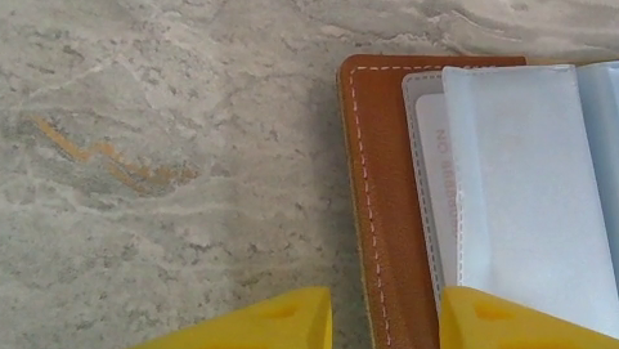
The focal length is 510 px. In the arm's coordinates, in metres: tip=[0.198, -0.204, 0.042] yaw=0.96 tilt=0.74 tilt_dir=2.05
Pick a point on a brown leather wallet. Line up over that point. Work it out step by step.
Brown leather wallet: at (385, 191)
Where the gripper would land: (359, 303)
Error right in the picture ≈ 0.005 m
Error up in the picture ≈ 0.023 m
Picture right, in the arm's axes = (cos(yaw), sin(yaw)) = (cos(0.96), sin(0.96)) = (0.574, 0.819)
Picture up, in the arm's axes = (-sin(yaw), cos(yaw)) = (-0.819, 0.574)
Move = error right * picture right + error up * picture up = 0.005 * (0.574, 0.819) + 0.023 * (-0.819, 0.574) = (-0.016, 0.017) m
Target = tip + move = (0.198, -0.204) + (-0.016, 0.017) = (0.182, -0.187) m
Length of the move = sqrt((-0.016)^2 + 0.017^2) = 0.023 m
Already lined up (within 0.02 m)? 0.023 >= 0.02, so no
